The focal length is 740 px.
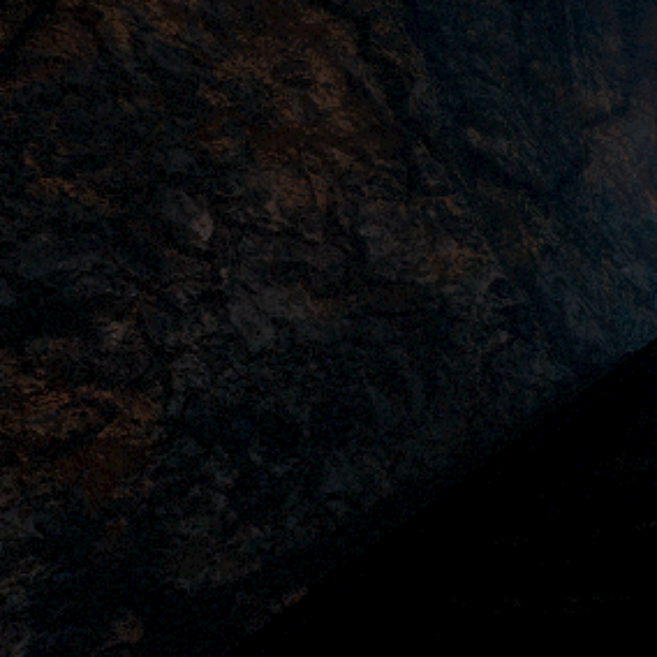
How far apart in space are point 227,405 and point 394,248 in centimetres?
122

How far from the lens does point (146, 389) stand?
12.1ft

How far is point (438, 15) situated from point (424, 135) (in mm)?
1529

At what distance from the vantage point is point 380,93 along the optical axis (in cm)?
449

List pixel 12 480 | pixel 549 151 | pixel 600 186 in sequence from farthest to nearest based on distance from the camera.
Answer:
pixel 600 186 > pixel 549 151 > pixel 12 480

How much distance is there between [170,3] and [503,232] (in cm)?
253

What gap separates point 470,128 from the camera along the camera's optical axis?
16.7 feet

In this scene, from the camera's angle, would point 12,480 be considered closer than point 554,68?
Yes

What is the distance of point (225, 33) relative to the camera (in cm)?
408

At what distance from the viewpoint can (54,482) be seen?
11.7 feet

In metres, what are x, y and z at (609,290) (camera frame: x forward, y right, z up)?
(5.75, 2.25, 0.28)

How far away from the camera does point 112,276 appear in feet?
12.2

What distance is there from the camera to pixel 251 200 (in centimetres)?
409

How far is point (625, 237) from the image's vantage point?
20.8ft

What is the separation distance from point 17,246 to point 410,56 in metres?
2.61

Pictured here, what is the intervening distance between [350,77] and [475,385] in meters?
2.00

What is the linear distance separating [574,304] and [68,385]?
298cm

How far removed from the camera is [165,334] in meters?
3.78

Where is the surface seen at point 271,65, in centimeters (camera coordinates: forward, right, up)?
(421, -34, 151)

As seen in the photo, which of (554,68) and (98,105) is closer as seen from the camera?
(98,105)

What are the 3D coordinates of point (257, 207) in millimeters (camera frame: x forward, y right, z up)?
(4099, -372, 662)

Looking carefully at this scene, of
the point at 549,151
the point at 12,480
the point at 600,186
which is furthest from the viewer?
the point at 600,186
